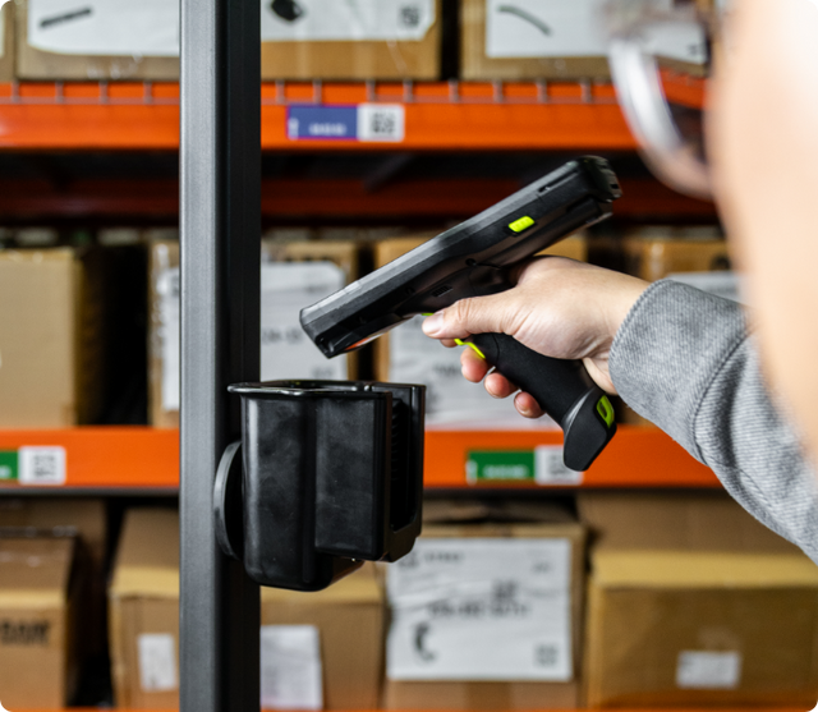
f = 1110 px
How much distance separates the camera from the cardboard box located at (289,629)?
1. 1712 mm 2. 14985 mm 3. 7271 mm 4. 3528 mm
1. 1712 mm
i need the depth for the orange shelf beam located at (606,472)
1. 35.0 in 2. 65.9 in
2. 65.9 in
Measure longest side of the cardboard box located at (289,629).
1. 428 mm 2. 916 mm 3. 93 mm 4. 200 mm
1. 428 mm
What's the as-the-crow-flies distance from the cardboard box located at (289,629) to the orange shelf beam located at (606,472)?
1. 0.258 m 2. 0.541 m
2. 0.541 m
